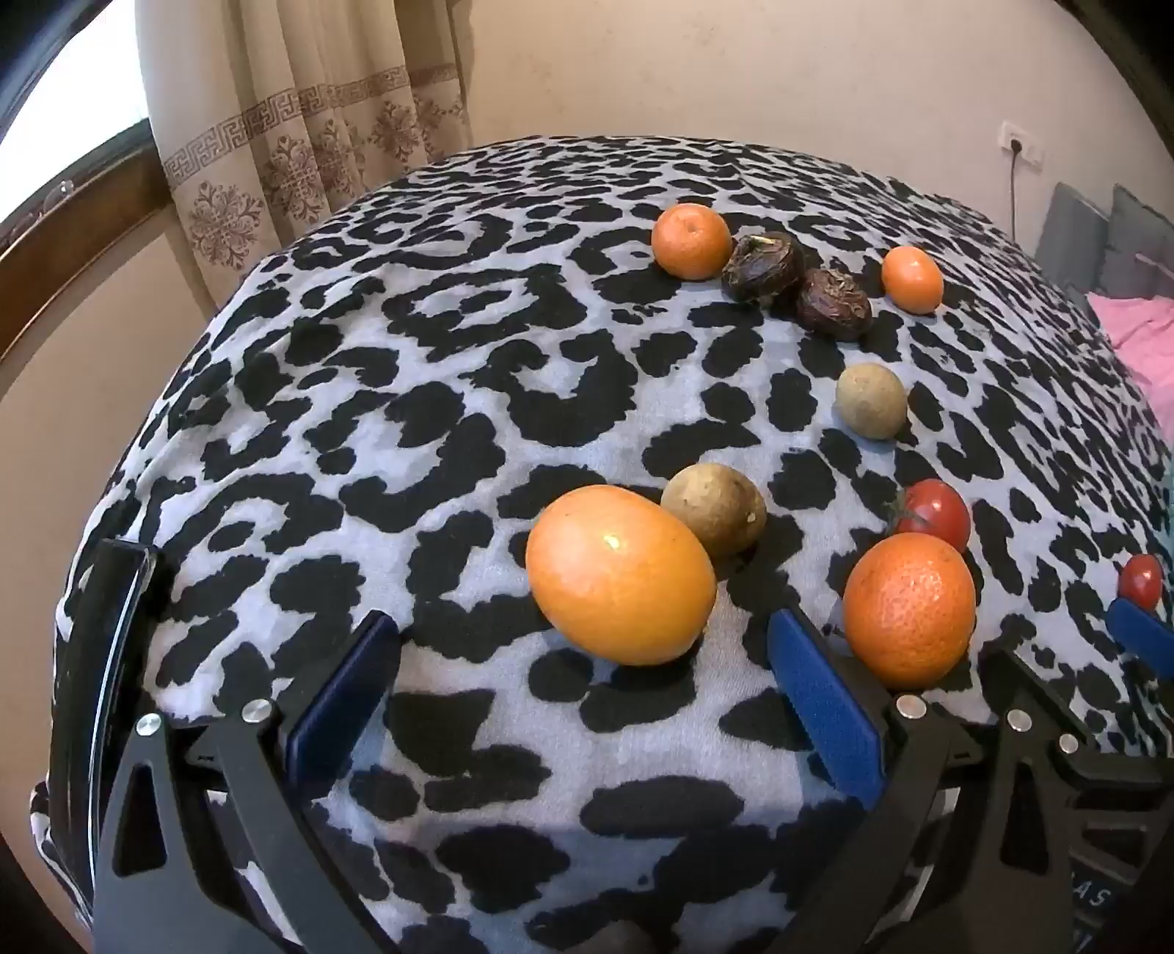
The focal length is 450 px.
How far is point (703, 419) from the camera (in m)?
0.15
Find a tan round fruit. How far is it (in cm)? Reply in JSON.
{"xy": [715, 501], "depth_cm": 10.8}
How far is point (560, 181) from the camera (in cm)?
29.8
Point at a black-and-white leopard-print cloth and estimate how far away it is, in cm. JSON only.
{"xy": [478, 343], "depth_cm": 18.0}
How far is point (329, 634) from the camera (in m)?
0.11
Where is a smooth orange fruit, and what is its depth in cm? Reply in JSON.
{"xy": [621, 577], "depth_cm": 8.9}
